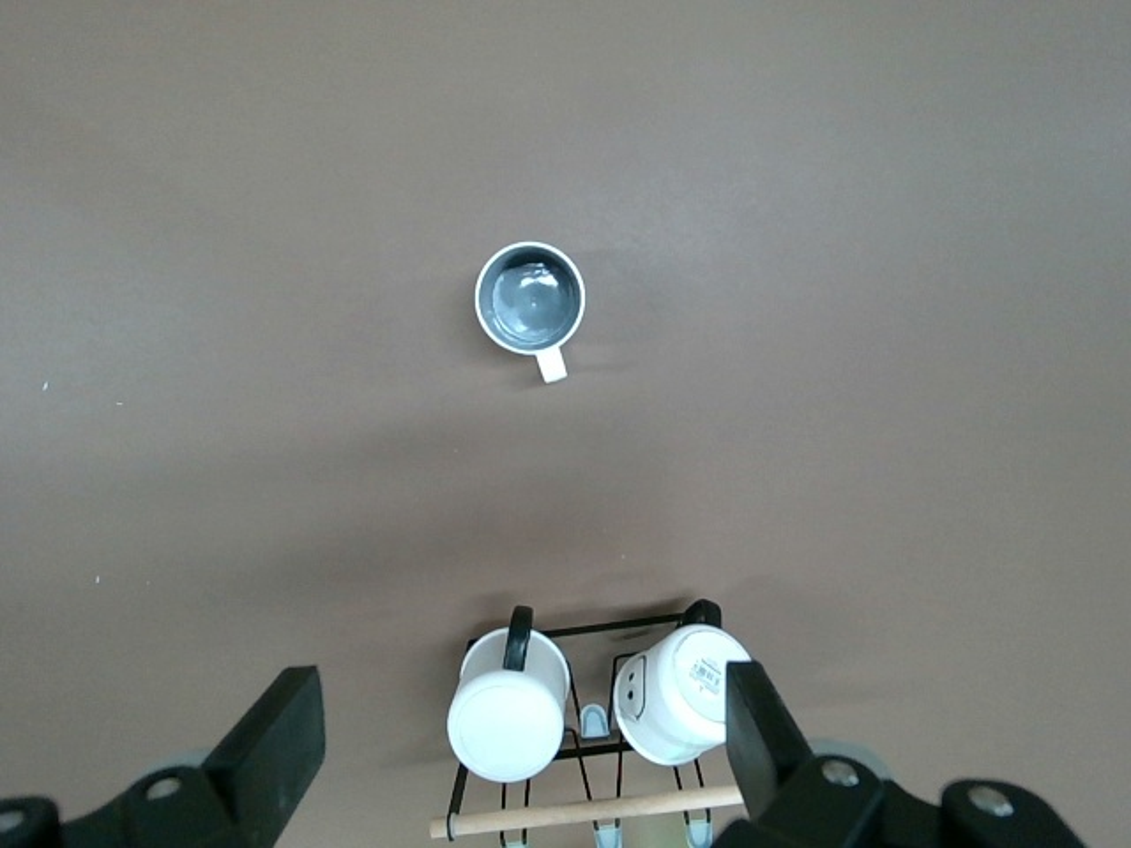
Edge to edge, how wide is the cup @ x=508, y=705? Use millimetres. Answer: I'd put it at 81mm.
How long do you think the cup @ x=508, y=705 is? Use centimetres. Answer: It's 12.1cm long.
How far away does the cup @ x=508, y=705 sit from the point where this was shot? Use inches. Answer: About 20.2in from the camera.
